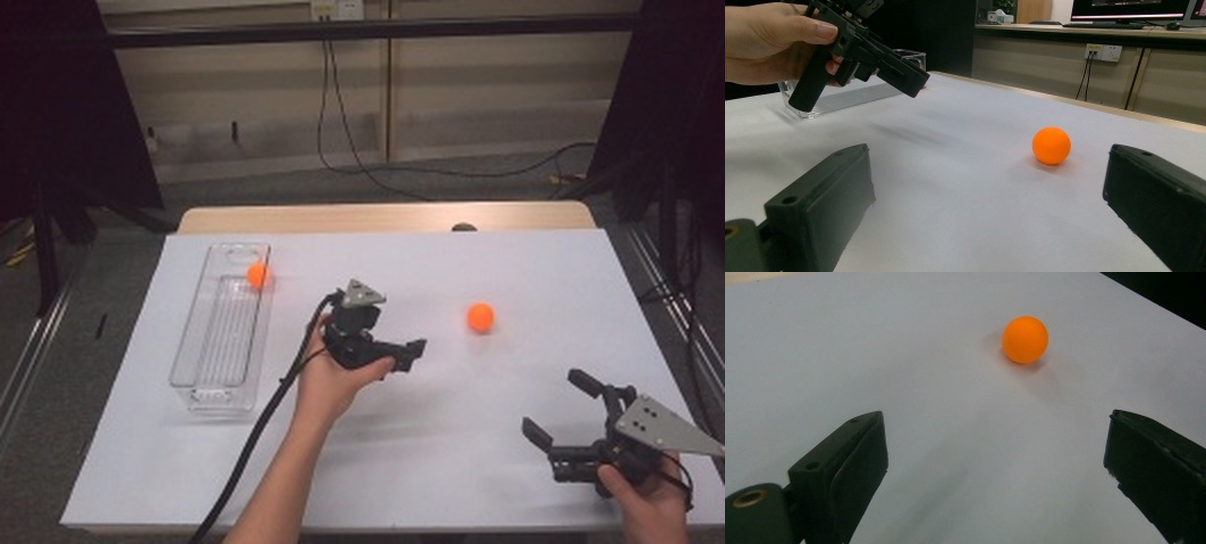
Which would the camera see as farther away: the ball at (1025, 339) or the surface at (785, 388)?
ball at (1025, 339)

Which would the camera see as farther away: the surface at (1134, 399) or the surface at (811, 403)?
surface at (1134, 399)

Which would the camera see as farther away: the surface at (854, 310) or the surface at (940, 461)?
surface at (854, 310)

